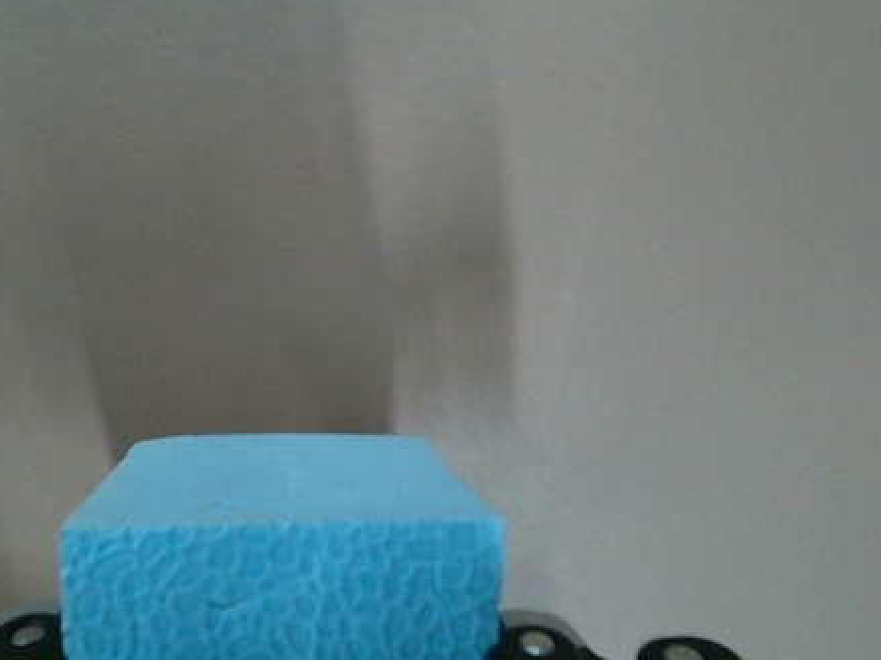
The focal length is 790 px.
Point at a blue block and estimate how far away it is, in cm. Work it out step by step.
Pixel: (280, 600)
Endpoints: (63, 604), (497, 604)
Size in pixels = 497 - 63 = 434 px
Physical size ≈ 5.8 cm
Depth = focal length × physical size / size in pixels = 790 × 5.8 / 434 = 10.6 cm
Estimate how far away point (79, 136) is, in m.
0.170
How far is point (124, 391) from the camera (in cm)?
18.2
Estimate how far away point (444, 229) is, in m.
0.175
